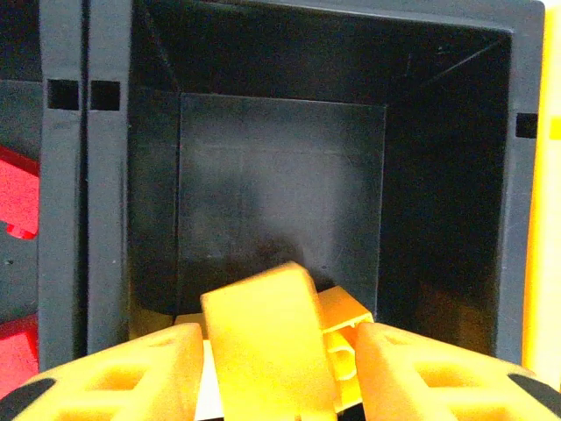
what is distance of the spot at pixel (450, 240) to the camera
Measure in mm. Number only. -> 122
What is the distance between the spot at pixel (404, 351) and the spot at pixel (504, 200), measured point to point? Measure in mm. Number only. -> 58
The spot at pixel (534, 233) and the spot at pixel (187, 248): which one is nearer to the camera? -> spot at pixel (534, 233)
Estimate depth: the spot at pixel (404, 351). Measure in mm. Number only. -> 72
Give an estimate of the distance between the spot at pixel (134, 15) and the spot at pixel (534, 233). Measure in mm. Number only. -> 124
